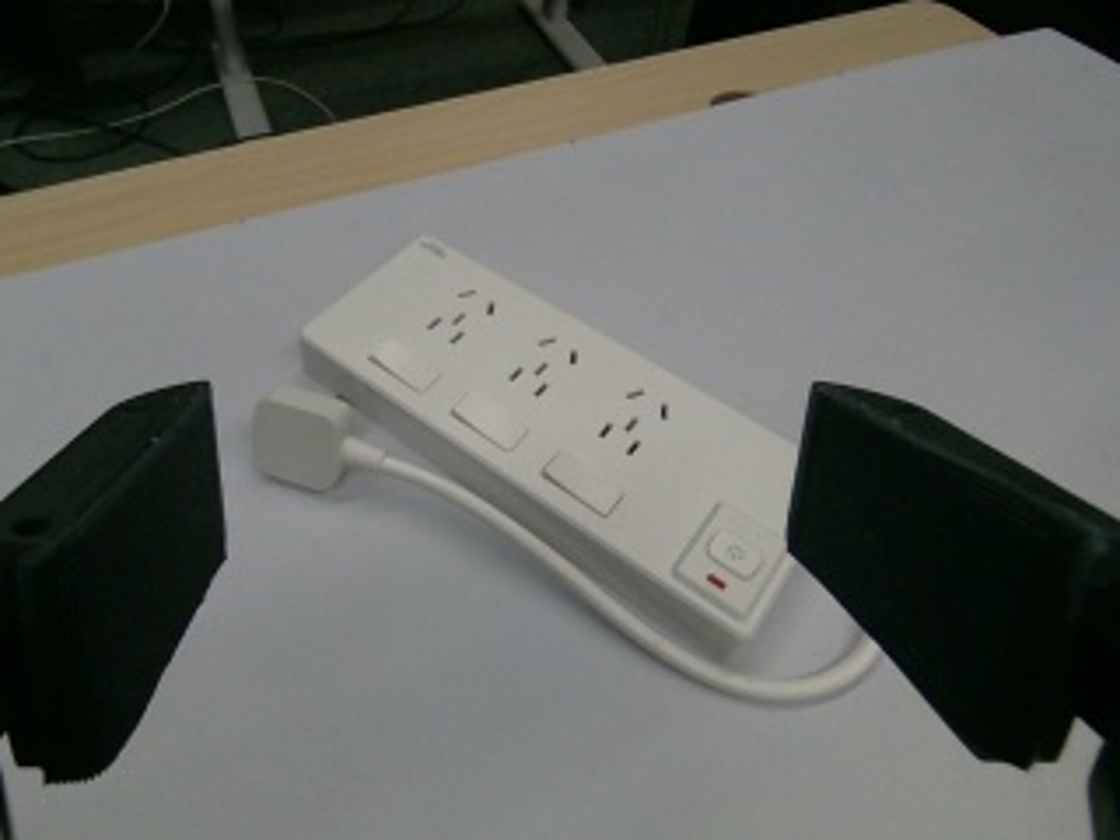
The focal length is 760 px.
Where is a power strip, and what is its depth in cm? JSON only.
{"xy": [642, 477], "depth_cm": 28.6}
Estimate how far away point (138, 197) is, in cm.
44.5
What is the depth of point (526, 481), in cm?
28.4
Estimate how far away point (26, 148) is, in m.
1.504
